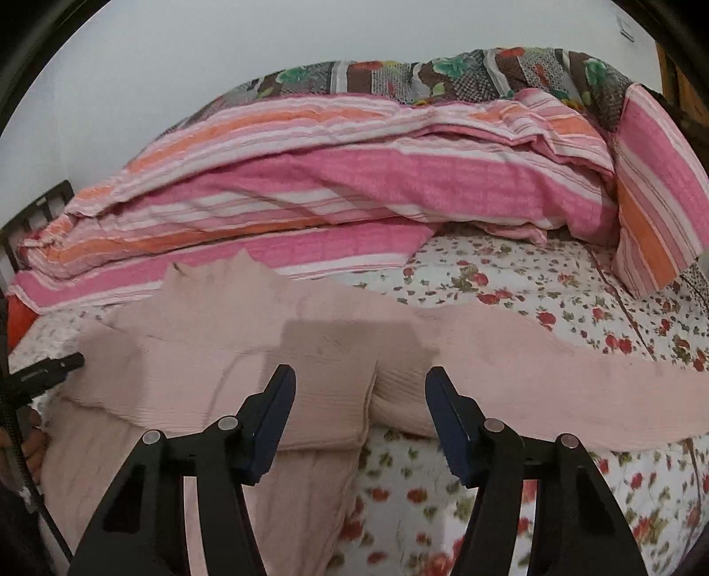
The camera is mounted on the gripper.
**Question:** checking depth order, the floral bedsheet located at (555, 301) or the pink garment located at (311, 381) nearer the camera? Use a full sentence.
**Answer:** Of the floral bedsheet located at (555, 301) and the pink garment located at (311, 381), the camera is closer to the pink garment.

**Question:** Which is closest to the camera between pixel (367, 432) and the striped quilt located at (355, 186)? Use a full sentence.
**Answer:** When pixel (367, 432) and the striped quilt located at (355, 186) are compared by distance to the camera, the closer is pixel (367, 432).

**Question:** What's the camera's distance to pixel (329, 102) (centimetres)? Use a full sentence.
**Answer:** The depth of pixel (329, 102) is 32 centimetres.

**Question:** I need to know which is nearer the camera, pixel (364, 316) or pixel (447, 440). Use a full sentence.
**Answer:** Of pixel (364, 316) and pixel (447, 440), the shallower in depth is pixel (447, 440).

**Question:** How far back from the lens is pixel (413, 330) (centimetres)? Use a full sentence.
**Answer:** From the viewpoint of this photo, pixel (413, 330) is 21 centimetres away.

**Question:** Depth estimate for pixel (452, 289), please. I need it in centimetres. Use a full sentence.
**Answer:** Pixel (452, 289) sits 26 centimetres from the camera.

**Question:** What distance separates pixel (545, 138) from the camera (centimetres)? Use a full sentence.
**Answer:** The estimated depth of pixel (545, 138) from the camera is 24 centimetres.

